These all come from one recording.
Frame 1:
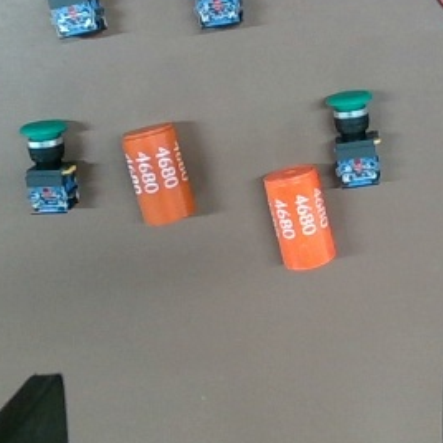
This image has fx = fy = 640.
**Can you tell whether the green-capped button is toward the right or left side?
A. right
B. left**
A.

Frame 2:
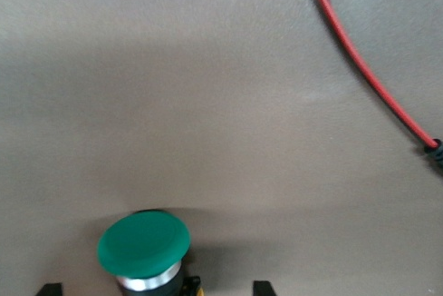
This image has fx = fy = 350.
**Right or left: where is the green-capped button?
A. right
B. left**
B.

